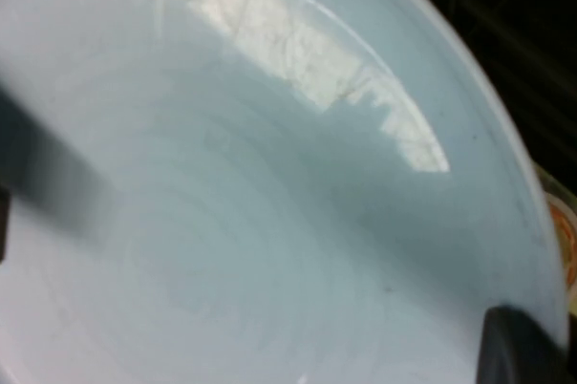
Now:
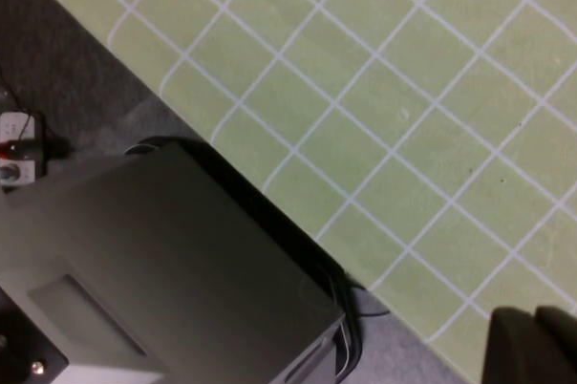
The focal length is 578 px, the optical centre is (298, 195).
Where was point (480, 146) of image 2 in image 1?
out of view
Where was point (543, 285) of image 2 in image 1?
out of view
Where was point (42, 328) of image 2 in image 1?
out of view
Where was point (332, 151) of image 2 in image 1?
out of view
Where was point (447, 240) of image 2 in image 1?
out of view
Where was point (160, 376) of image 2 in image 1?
out of view
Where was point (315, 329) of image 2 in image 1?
out of view
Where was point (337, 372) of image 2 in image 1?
out of view
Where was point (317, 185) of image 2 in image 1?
out of view
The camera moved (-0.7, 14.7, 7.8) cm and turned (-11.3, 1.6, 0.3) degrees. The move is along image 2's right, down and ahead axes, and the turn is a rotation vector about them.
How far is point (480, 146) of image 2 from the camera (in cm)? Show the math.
In image 1: out of view, so can't triangulate
Estimated depth ≈ 36.1 cm
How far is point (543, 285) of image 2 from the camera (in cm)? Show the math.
In image 1: out of view, so can't triangulate
Estimated depth ≈ 35.9 cm
